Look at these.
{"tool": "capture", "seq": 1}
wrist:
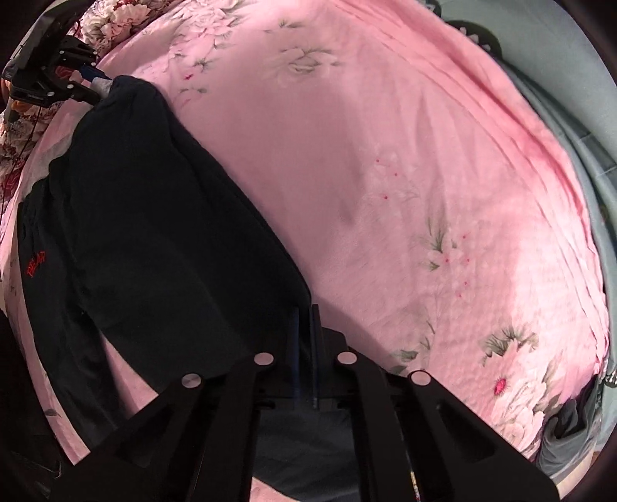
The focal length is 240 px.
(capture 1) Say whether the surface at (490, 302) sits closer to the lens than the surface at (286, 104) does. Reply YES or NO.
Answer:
YES
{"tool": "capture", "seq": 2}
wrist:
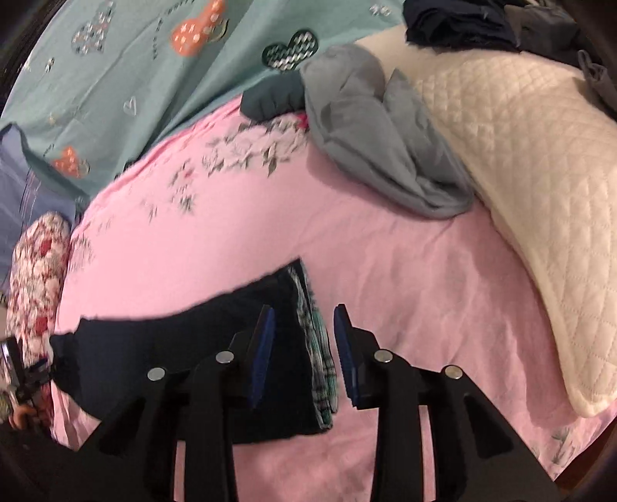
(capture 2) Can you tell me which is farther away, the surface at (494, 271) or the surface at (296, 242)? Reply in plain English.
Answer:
It would be the surface at (296, 242).
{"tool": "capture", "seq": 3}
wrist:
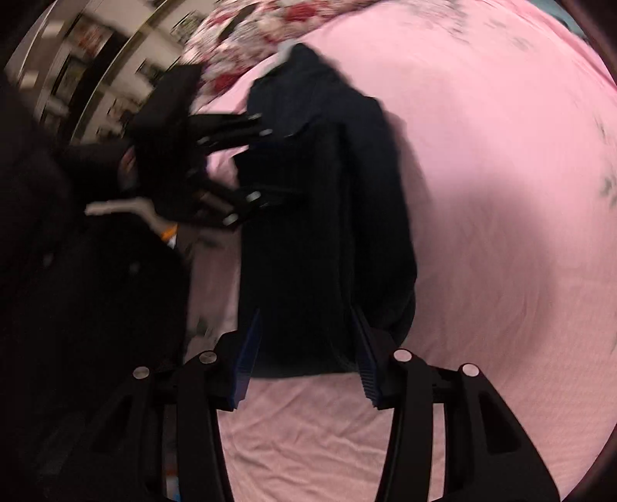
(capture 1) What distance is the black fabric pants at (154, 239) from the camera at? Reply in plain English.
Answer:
About 13.4 cm from the camera.
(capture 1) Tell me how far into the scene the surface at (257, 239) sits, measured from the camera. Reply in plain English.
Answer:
Close to 13.0 cm.
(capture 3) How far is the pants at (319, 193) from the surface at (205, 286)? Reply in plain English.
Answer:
It comes to 16.9 cm.
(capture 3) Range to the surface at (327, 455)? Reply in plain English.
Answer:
I'd estimate 14.1 cm.
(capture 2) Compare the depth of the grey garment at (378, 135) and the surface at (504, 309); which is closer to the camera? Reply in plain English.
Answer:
Closer: the surface at (504, 309)
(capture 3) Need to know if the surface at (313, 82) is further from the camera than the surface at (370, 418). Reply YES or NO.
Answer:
YES
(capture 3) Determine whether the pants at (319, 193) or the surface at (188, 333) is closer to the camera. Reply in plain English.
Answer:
The pants at (319, 193) is closest.
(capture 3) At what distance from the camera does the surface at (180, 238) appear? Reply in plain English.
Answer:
Looks like 30.9 cm.
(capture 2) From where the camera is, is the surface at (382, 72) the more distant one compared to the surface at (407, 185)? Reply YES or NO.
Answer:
YES
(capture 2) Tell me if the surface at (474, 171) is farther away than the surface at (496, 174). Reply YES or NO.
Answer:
YES
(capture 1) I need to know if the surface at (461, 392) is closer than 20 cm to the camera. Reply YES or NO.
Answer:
YES
